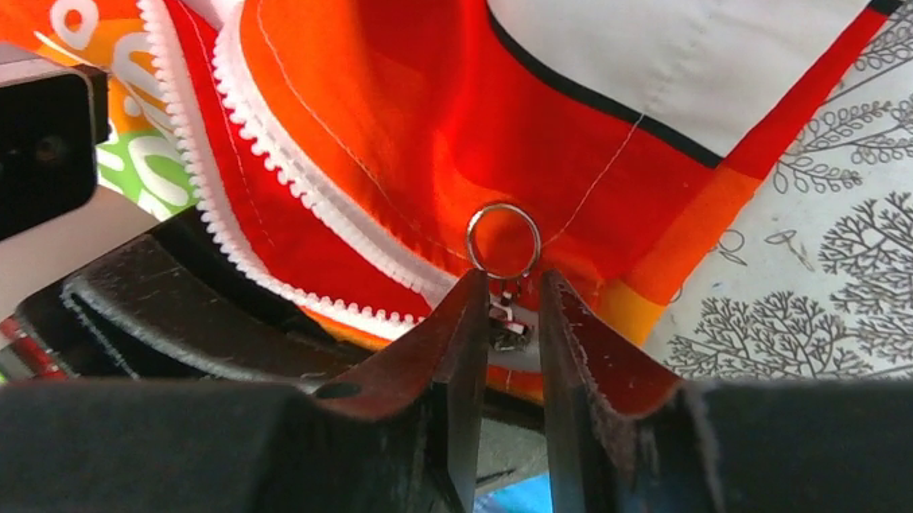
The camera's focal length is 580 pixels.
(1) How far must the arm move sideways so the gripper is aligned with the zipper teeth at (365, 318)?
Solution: 3.8cm left
